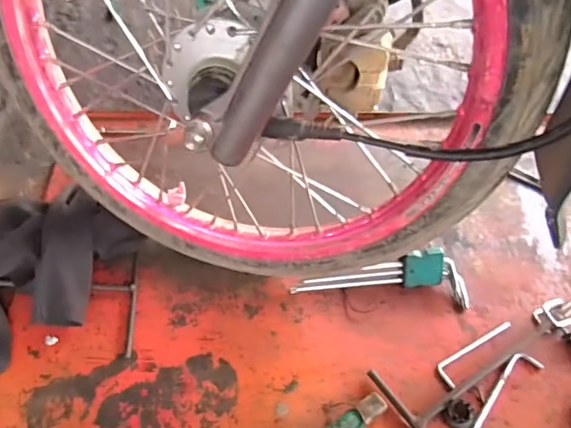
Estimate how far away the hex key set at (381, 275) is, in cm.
59.7
